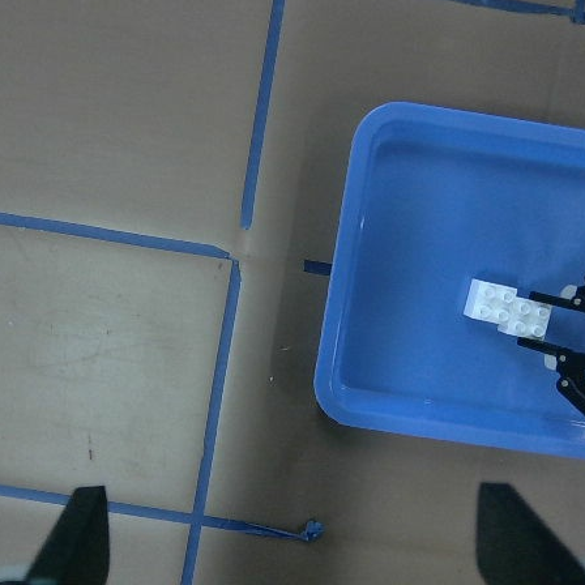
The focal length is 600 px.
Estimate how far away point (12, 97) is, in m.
0.51
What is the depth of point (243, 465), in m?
0.53
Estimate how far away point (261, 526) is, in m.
0.54
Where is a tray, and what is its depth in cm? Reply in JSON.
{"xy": [350, 389], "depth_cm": 52.4}
